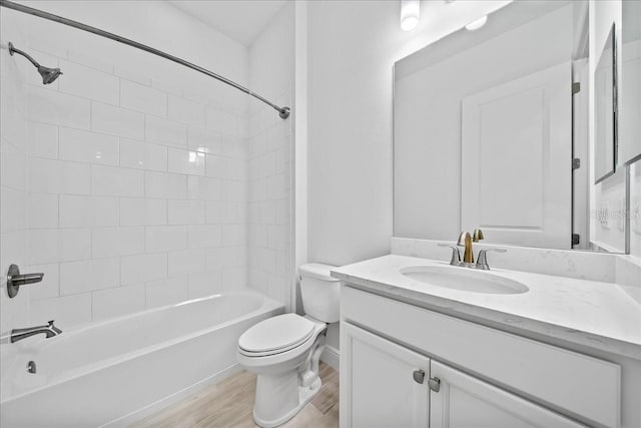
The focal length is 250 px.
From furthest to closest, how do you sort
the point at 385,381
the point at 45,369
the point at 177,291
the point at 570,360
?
the point at 177,291 > the point at 45,369 > the point at 385,381 > the point at 570,360

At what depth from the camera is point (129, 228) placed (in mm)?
1762

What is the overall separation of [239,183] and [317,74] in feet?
3.84

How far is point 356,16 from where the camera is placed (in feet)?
5.19

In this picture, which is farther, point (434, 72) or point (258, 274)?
point (258, 274)

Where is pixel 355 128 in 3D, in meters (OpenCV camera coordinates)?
(0.22, -0.55, 1.60)

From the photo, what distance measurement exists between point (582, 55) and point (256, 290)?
240 centimetres

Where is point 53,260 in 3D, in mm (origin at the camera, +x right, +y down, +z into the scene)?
(-1614, 279, 1497)

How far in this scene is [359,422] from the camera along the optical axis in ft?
3.13

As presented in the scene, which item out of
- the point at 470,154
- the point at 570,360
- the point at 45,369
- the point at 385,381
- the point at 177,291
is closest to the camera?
the point at 570,360

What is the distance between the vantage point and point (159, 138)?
1.89 meters

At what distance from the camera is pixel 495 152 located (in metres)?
1.05

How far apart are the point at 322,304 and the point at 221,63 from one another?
7.34ft

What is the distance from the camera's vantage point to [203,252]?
211cm

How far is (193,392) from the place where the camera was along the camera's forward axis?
4.80 ft

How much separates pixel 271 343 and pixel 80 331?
1232 mm

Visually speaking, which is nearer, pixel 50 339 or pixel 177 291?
pixel 50 339

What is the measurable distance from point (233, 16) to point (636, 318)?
277cm

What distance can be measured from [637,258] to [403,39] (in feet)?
4.42

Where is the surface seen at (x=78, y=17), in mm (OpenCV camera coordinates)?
(-1546, -1254, 1582)

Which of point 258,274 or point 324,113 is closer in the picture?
point 324,113

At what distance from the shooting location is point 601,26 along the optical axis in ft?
2.70

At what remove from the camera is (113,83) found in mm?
1704
